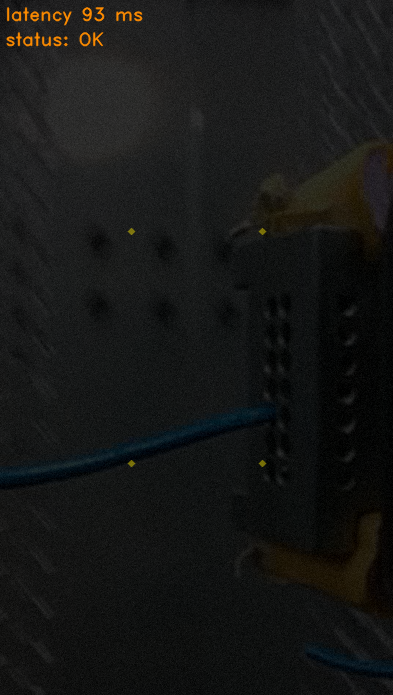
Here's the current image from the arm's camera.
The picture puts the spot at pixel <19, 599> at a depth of 42.5 cm.
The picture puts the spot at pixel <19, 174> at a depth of 44.0 cm.
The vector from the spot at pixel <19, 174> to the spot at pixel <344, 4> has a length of 19.6 cm.
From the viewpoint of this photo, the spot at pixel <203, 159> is 45.7 cm away.
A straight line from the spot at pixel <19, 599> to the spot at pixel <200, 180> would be 22.6 cm long.
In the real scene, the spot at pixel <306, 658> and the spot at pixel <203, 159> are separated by 26.2 cm, point to point.
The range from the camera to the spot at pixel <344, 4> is 47.7 cm.
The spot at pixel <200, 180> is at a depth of 45.6 cm.
